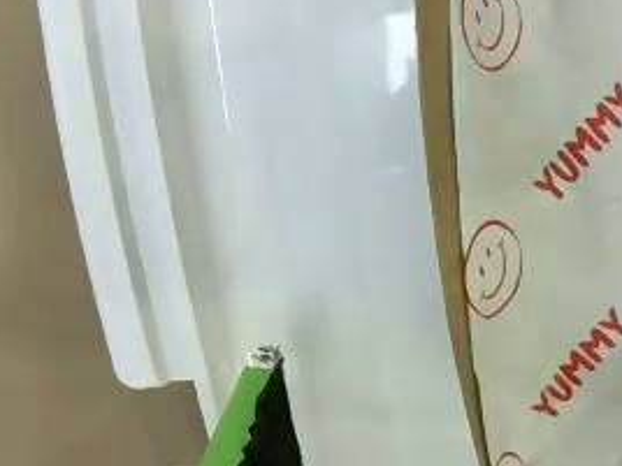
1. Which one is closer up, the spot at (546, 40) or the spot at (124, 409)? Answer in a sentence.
Between the spot at (546, 40) and the spot at (124, 409), the one more in the foreground is the spot at (546, 40).
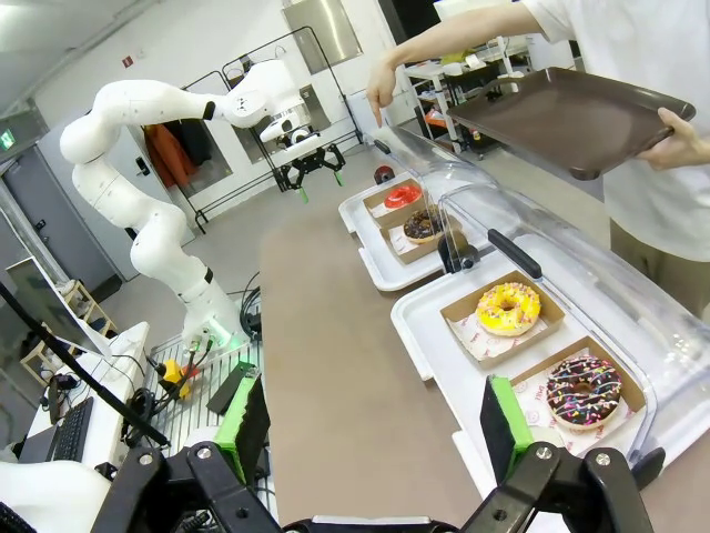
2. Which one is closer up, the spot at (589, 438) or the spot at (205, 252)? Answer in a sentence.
Between the spot at (589, 438) and the spot at (205, 252), the one more in the foreground is the spot at (589, 438).
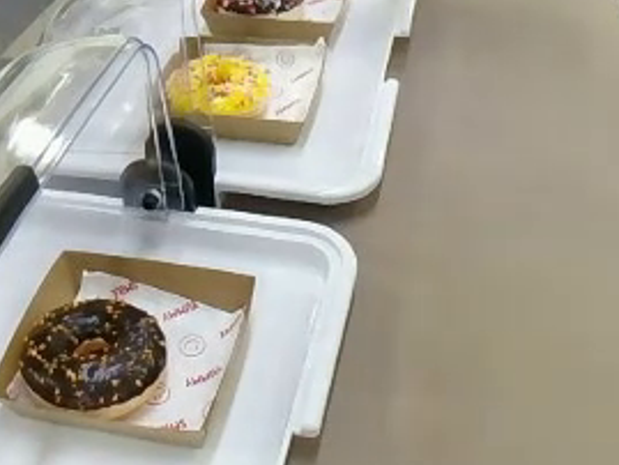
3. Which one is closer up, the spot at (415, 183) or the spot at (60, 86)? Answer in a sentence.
Between the spot at (415, 183) and the spot at (60, 86), the one more in the foreground is the spot at (60, 86).
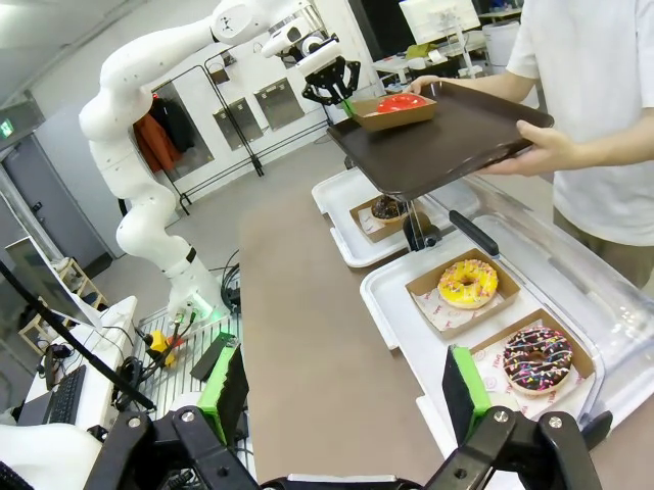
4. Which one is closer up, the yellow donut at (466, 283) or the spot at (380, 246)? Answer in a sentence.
Between the yellow donut at (466, 283) and the spot at (380, 246), the one more in the foreground is the yellow donut at (466, 283).
